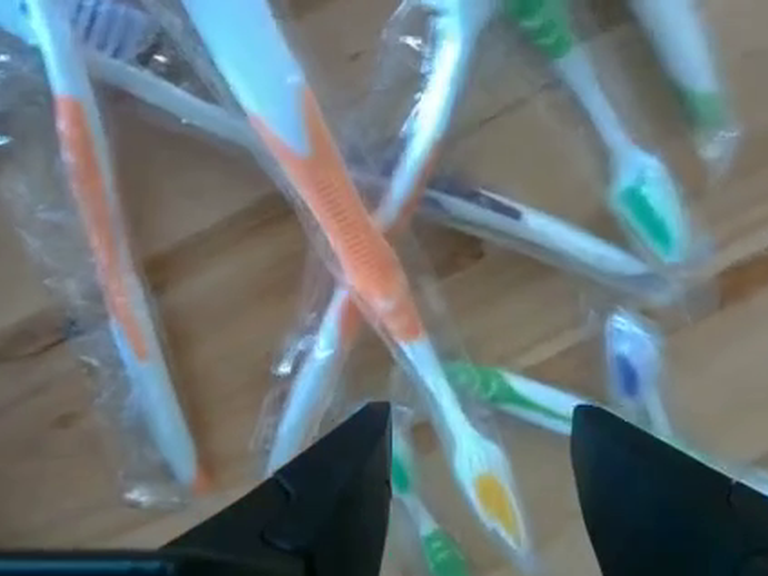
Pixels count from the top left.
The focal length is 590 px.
Straight-line range from the fingertips to the orange-handled brush at (334, 204): 5.7 cm.
